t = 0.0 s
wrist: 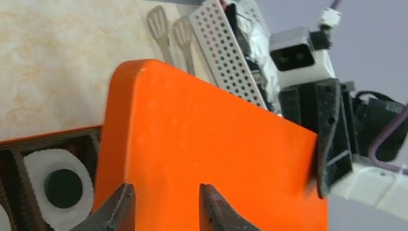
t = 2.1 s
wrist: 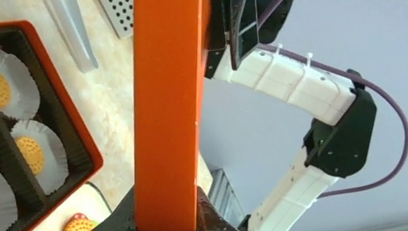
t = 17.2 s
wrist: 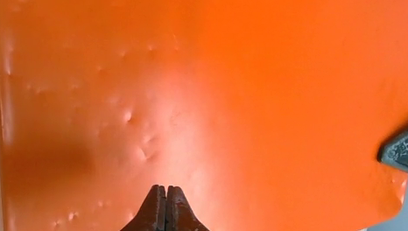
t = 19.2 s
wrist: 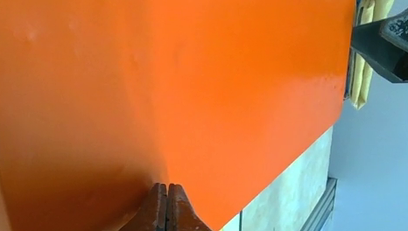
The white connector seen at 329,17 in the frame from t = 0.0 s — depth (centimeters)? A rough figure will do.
41 centimeters
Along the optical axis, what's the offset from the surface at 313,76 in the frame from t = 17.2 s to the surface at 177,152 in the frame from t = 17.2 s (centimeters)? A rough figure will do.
-5 centimeters
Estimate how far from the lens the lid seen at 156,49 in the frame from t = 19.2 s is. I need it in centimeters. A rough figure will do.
13 centimeters
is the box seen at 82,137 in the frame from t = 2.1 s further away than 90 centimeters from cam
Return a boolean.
false
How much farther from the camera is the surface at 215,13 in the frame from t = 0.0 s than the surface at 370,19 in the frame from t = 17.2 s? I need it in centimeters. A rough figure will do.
53 centimeters
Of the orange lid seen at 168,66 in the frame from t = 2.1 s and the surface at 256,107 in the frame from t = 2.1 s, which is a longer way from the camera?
the surface at 256,107 in the frame from t = 2.1 s
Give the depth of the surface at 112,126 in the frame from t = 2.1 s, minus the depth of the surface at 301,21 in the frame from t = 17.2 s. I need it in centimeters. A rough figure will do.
39 centimeters
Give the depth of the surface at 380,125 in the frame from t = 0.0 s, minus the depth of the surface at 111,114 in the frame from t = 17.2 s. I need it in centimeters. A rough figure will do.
30 centimeters
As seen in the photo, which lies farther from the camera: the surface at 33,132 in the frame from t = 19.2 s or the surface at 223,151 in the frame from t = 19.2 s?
the surface at 223,151 in the frame from t = 19.2 s
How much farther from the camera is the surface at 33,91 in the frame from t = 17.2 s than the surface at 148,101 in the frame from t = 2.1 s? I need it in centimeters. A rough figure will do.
4 centimeters
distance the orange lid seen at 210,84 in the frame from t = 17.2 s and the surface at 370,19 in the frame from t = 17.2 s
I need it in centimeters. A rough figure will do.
14 centimeters
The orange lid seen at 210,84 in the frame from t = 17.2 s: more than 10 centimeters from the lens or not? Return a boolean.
true
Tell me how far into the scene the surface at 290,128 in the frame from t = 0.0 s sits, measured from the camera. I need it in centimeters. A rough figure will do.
32 centimeters
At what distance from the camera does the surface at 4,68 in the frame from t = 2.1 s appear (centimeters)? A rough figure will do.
43 centimeters
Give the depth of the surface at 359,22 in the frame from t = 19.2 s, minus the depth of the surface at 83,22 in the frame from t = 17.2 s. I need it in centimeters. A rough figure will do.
46 centimeters
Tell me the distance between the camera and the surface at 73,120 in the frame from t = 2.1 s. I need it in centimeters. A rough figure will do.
46 centimeters
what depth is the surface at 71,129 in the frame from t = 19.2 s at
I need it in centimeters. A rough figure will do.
11 centimeters
